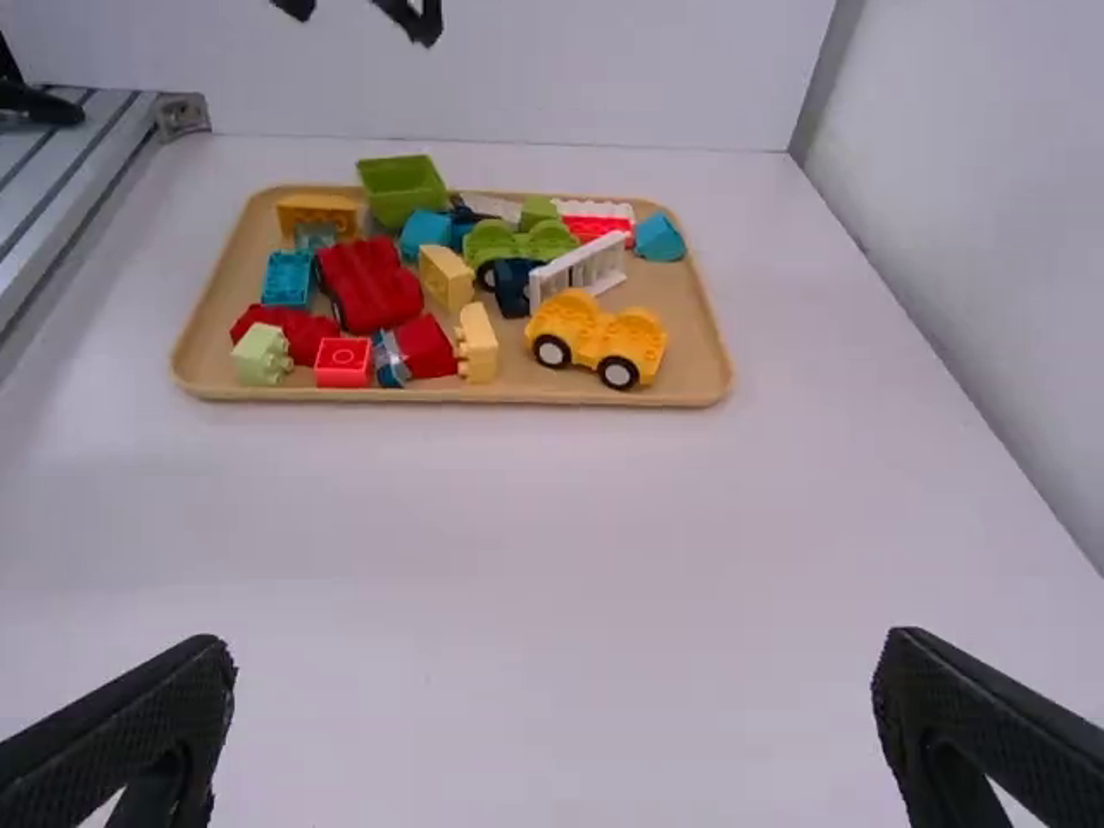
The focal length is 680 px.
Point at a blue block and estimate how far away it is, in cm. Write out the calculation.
Location: (661, 242)
Opposite edges: (660, 213), (660, 261)
Apparent span = 261 - 213 = 48 px
Physical span ~ 4.1 cm
Distance = focal length * physical span / apparent span = 680 * 4.1 / 48 = 58.1 cm
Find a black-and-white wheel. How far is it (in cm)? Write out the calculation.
Location: (618, 371)
Opposite edges: (599, 364), (636, 382)
Apparent span = sqrt((636 - 599)**2 + (382 - 364)**2) = 41 px
Physical span ~ 2.8 cm
Distance = focal length * physical span / apparent span = 680 * 2.8 / 41 = 46.4 cm
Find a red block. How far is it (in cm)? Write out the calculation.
Location: (342, 361)
Opposite edges: (316, 362), (370, 362)
Apparent span = 370 - 316 = 54 px
Physical span ~ 3.3 cm
Distance = focal length * physical span / apparent span = 680 * 3.3 / 54 = 41.6 cm
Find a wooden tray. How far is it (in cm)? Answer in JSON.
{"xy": [696, 371], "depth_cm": 48.8}
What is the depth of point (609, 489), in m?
0.41
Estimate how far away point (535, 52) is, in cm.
66.1
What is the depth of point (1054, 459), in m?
0.46
